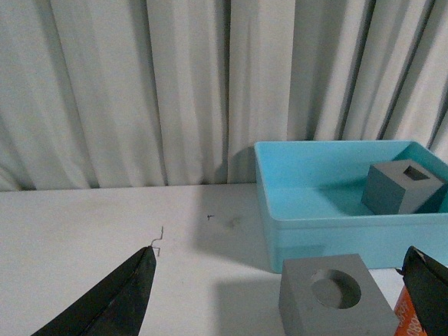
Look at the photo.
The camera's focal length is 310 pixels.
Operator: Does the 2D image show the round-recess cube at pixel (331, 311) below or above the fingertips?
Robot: below
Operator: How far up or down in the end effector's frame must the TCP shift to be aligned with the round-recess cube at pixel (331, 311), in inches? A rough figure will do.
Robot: down 7
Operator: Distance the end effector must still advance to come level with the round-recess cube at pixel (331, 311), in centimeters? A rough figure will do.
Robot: 11
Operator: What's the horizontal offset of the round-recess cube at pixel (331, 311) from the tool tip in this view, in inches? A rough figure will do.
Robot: right 3
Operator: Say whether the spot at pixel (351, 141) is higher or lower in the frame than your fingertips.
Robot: higher
